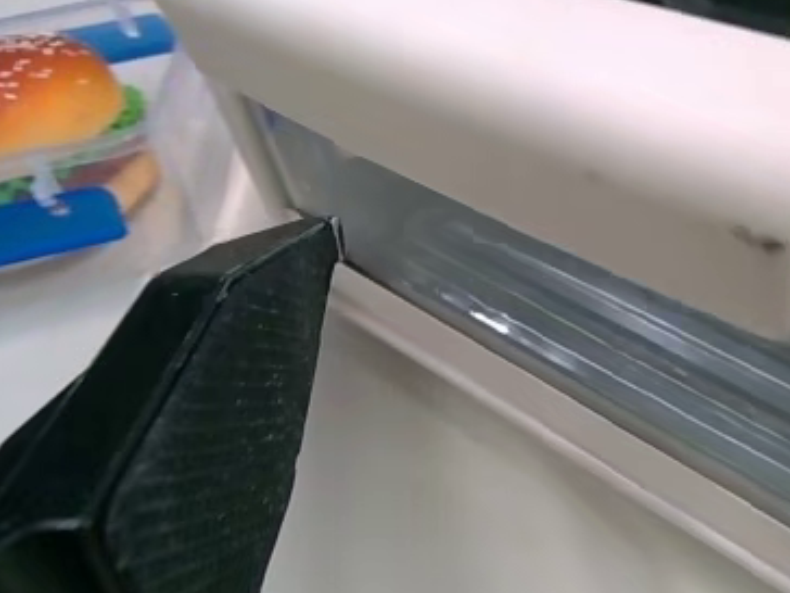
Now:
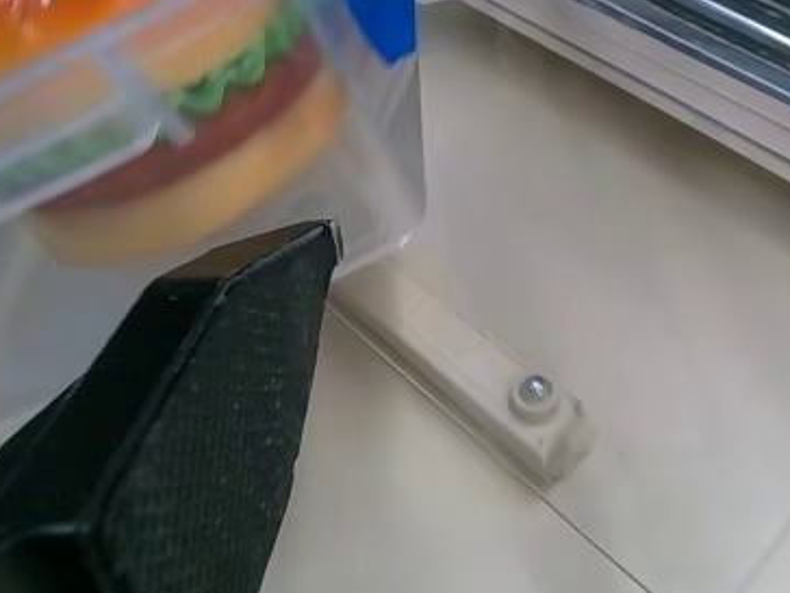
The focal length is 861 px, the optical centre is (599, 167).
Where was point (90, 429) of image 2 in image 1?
on the gripper
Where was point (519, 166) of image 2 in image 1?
out of view
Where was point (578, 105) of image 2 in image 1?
[498, 479]
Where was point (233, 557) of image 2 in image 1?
on the gripper
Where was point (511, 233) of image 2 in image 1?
out of view
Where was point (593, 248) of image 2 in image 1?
out of view
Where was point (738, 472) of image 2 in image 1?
out of view
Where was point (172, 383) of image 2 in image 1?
on the gripper
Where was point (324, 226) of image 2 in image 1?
on the gripper
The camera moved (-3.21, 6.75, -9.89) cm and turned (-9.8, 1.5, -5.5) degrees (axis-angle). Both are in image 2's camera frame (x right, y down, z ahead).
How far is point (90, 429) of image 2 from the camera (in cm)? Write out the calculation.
Match in image 1: it moves with the camera, so can't triangulate
Depth: about 6.0 cm
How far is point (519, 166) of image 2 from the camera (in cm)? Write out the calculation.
Match in image 1: out of view, so can't triangulate
Depth: about 32.6 cm
